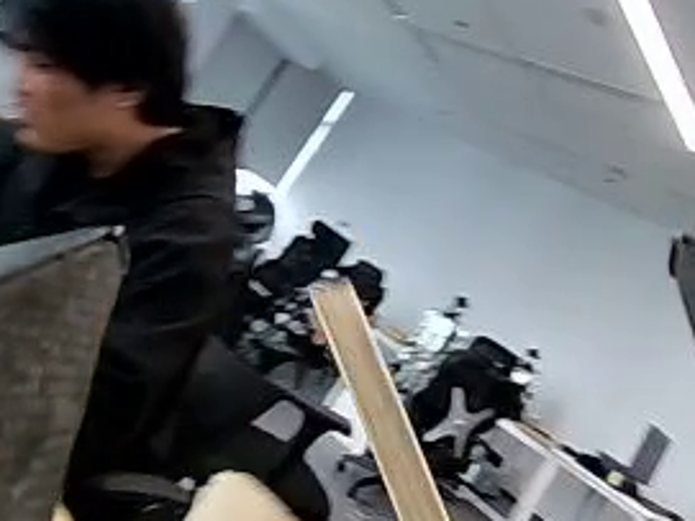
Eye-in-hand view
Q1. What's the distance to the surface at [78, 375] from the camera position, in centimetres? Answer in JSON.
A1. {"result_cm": 8.8}

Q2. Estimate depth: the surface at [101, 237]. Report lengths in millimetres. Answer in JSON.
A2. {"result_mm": 93}

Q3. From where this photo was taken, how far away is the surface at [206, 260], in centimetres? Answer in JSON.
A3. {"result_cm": 93.1}

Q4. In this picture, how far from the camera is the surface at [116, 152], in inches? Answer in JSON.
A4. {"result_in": 38.6}

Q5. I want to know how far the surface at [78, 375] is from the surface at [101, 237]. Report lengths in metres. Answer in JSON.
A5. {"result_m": 0.016}

